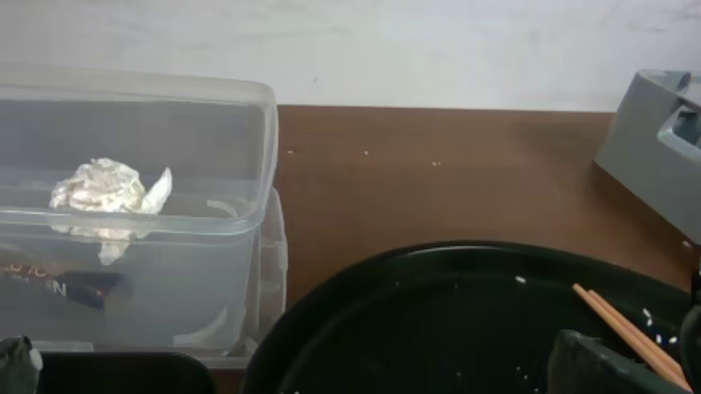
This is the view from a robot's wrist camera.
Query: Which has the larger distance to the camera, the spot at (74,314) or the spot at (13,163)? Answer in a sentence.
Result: The spot at (13,163) is the more distant one.
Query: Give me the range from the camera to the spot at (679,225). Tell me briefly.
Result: About 495 millimeters.
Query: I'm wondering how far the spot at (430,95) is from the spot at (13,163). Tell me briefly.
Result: 467 millimeters or so.
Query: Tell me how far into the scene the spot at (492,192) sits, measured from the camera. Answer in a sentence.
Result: The depth is 512 millimeters.
